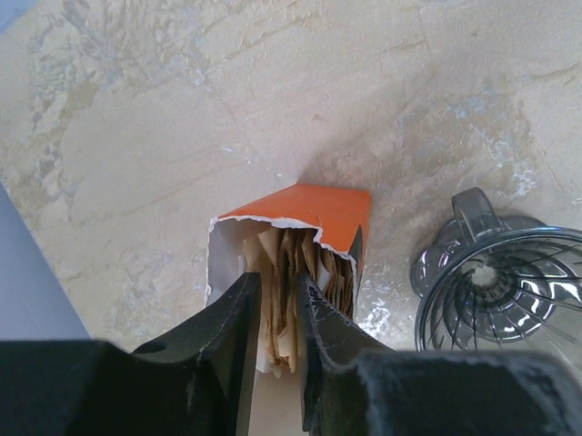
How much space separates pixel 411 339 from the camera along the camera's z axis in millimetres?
261

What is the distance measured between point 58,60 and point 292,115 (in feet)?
0.65

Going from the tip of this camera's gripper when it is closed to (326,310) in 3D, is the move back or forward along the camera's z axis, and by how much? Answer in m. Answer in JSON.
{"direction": "back", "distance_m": 0.049}

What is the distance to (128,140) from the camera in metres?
0.28

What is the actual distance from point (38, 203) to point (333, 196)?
0.896 ft

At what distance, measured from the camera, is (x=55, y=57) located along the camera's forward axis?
281 mm

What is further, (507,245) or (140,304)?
(140,304)

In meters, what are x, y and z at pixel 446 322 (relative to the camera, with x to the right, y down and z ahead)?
(0.087, 0.058, 0.202)

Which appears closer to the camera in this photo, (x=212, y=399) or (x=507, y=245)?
(x=212, y=399)

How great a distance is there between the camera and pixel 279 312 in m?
0.15

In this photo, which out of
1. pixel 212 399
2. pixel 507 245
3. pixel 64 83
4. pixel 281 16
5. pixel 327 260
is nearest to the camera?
pixel 212 399

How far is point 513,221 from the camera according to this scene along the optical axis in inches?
8.74

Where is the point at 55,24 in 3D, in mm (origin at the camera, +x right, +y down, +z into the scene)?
(-189, -155, 275)

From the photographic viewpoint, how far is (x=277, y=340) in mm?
157

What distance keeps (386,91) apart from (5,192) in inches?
13.74

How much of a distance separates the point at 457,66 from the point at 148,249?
26.7 cm

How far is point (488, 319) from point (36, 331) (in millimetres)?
384

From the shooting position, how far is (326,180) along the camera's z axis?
0.824ft

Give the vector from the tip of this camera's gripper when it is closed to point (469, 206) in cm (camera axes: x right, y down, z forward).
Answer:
(9.2, -3.2, 2.1)

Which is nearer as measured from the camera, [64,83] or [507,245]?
[507,245]

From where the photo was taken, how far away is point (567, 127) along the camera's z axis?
21.2 cm

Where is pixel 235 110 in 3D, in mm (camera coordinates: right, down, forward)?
(-44, -80, 256)

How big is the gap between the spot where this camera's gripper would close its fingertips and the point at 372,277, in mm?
128

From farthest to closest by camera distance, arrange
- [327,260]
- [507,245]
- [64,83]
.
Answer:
[64,83] → [507,245] → [327,260]

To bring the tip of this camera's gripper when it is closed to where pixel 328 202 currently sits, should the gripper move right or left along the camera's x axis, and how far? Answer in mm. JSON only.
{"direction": "right", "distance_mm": 26}

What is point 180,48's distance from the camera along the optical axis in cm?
25.6

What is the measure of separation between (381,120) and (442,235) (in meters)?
0.09
